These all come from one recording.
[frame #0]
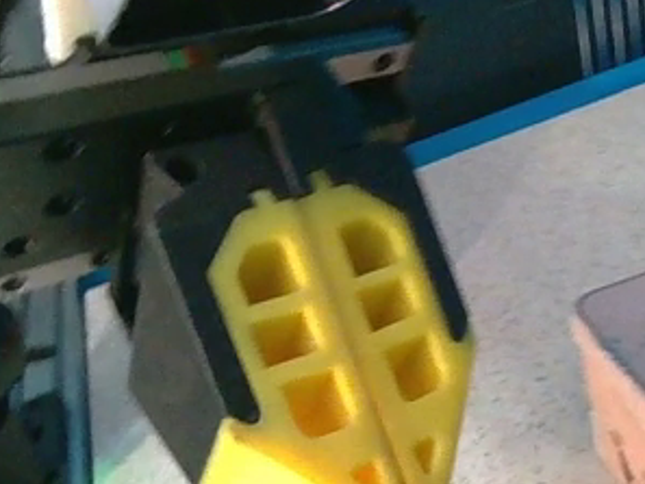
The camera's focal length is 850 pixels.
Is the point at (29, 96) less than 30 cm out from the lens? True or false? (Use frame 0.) true
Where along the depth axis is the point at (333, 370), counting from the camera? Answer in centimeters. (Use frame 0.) 14.2 cm
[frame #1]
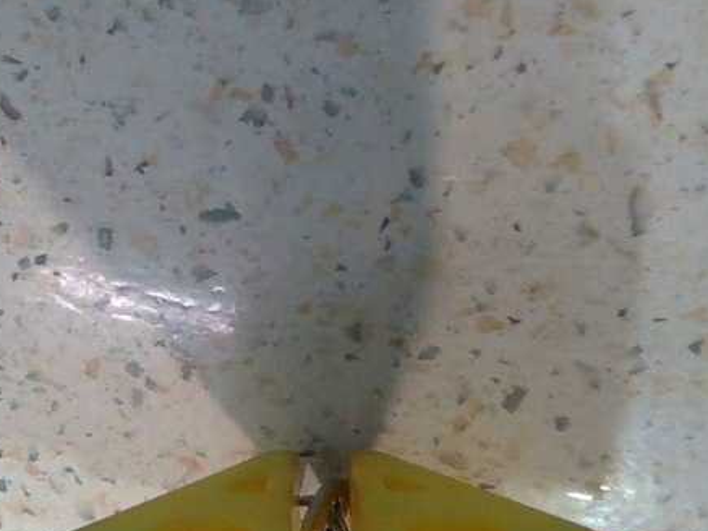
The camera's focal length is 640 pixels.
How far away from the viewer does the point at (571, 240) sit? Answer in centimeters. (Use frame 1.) 8.3 cm
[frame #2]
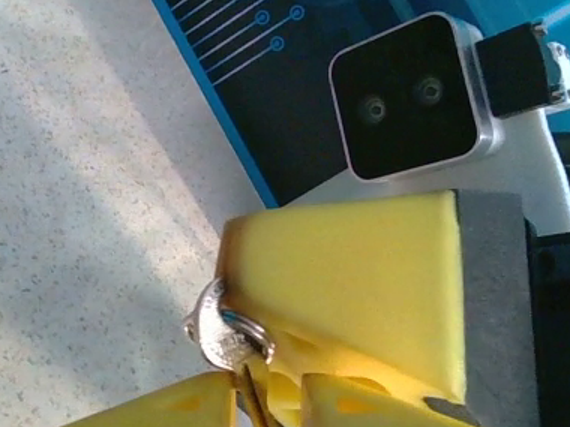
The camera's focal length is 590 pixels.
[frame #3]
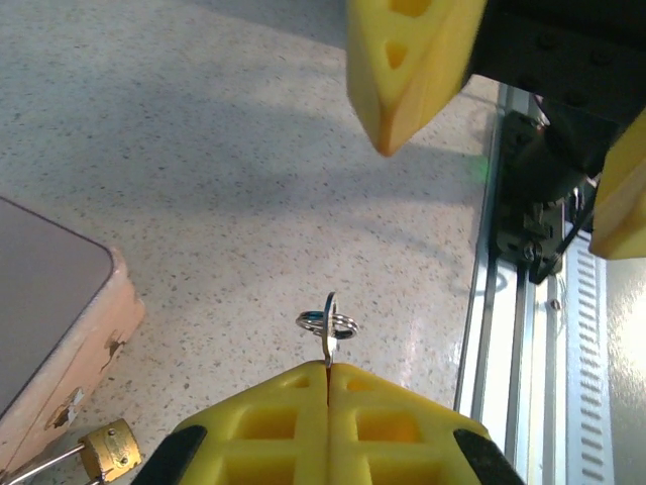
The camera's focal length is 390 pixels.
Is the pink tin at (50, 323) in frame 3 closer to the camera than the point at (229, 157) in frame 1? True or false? false
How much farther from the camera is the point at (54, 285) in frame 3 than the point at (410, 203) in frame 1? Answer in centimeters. 11.1 cm
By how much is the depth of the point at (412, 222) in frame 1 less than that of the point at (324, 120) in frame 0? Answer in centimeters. 7.1 cm
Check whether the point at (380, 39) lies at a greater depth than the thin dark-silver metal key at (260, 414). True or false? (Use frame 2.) true
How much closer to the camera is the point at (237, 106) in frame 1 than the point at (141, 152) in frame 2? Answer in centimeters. 38.6 cm
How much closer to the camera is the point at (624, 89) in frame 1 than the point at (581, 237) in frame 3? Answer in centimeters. 32.1 cm
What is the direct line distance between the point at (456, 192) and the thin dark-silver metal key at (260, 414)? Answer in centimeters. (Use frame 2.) 5.4 cm
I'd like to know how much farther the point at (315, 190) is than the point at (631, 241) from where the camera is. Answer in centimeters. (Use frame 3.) 29.2 cm
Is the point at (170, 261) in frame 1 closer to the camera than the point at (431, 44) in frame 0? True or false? true
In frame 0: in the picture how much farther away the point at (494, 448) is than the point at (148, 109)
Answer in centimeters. 28.8 cm
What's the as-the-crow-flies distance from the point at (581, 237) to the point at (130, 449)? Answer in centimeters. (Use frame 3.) 43.4 cm
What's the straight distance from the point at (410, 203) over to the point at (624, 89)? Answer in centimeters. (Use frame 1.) 2.9 cm
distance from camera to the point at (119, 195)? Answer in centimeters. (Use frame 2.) 41.0 cm
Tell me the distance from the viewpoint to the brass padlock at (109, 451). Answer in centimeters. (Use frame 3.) 22.2 cm
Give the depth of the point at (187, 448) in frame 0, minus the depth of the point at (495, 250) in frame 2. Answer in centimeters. 4.4 cm
